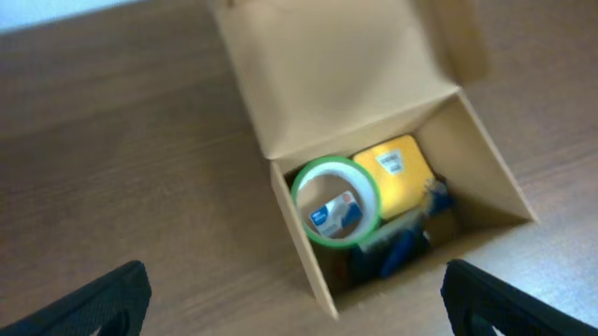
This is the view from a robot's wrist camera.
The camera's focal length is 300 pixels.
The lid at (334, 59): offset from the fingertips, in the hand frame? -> It needs 3.2cm to the right, 4.2cm up and 21.0cm forward.
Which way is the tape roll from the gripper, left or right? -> Right!
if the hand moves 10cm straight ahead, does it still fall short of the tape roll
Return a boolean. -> true
